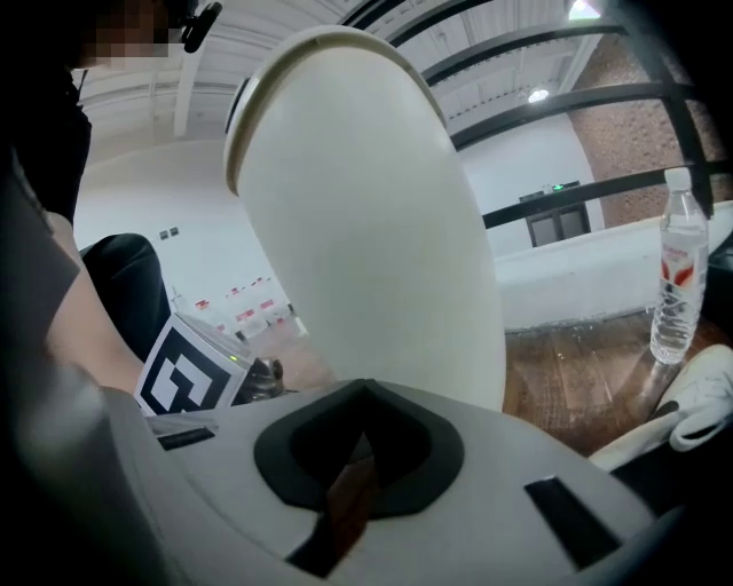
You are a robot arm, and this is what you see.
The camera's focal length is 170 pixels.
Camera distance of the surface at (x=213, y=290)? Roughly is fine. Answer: approximately 167cm
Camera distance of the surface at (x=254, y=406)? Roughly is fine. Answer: approximately 7cm
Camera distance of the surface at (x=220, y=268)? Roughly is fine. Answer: approximately 176cm
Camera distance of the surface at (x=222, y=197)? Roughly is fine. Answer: approximately 184cm
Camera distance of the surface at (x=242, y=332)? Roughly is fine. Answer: approximately 177cm
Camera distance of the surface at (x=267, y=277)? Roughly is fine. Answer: approximately 214cm
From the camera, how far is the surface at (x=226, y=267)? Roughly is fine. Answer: approximately 181cm
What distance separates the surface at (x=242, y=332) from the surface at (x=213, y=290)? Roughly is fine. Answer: approximately 62cm
